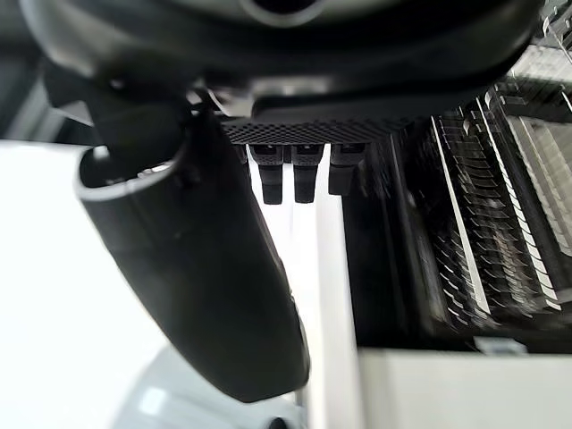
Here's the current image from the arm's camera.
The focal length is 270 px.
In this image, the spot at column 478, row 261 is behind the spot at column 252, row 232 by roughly 34 cm.
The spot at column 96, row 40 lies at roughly 4 cm from the camera.
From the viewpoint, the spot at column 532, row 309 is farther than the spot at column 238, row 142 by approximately 28 cm.
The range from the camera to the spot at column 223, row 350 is 7 cm.
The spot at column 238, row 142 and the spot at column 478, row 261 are 45 cm apart.
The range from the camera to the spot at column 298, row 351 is 8 cm.
